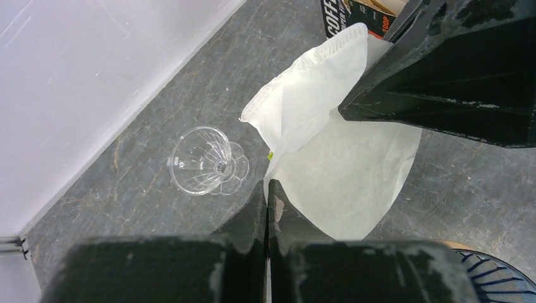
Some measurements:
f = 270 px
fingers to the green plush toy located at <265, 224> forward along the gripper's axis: no green plush toy in view
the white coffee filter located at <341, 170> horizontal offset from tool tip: 4.2 cm right
